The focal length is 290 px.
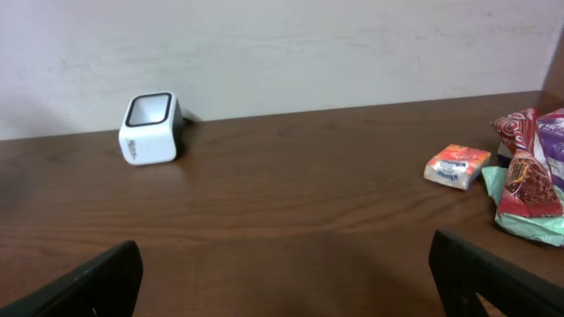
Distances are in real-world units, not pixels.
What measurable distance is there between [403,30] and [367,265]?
1.509 ft

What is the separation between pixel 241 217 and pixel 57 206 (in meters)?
0.28

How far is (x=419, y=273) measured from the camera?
0.869ft

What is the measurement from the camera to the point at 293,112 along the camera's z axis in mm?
617

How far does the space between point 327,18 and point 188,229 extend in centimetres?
43.4

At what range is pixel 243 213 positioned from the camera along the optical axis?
0.36 m

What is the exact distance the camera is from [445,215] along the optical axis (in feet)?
1.06

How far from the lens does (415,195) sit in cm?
35.8

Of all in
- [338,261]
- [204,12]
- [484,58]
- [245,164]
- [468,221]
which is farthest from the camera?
[484,58]

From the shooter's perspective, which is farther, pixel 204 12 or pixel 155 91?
pixel 155 91

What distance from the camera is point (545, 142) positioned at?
35.1 cm

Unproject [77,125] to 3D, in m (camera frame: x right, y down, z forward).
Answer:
(-0.438, -0.069, 0.614)

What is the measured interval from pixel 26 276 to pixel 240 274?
23.4cm

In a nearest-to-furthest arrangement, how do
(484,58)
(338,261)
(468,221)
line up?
1. (338,261)
2. (468,221)
3. (484,58)

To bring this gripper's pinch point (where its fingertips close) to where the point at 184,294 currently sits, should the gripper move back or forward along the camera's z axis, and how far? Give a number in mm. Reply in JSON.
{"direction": "forward", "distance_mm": 175}

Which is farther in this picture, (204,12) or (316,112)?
(316,112)

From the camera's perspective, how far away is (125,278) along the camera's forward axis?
8.0cm

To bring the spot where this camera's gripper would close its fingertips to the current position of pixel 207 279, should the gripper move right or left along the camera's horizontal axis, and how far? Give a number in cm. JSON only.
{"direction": "left", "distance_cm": 7.1}

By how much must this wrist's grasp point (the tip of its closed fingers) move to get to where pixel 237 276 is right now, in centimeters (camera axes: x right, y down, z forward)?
(-4.1, 8.3, 18.7)

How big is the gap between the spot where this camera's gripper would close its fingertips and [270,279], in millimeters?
200

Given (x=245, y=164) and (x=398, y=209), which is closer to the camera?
(x=398, y=209)

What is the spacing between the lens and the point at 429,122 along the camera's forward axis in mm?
521

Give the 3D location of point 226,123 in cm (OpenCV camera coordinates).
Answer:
(-11.2, -7.0, 60.0)

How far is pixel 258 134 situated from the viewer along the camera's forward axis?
545mm

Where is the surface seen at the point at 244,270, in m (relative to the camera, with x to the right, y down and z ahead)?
(-0.035, 0.114, 0.287)

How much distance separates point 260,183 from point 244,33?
0.968ft

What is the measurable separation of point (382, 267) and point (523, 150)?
0.684ft
